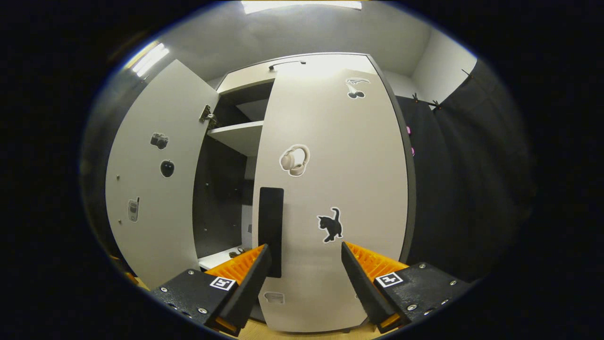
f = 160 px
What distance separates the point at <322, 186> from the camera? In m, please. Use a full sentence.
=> The point at <322, 186> sits 0.242m from the camera.
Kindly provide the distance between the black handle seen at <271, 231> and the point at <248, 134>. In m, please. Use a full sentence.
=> A straight line from the black handle seen at <271, 231> to the point at <248, 134> would be 0.332m long.
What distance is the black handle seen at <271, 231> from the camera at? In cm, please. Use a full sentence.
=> The black handle seen at <271, 231> is at a depth of 20.1cm.
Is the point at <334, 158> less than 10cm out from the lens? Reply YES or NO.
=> NO.
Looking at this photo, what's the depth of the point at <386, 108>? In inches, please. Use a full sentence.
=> The point at <386, 108> lies at roughly 9.9in from the camera.
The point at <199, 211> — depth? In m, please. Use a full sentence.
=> From where the picture was taken, the point at <199, 211> is about 0.356m away.
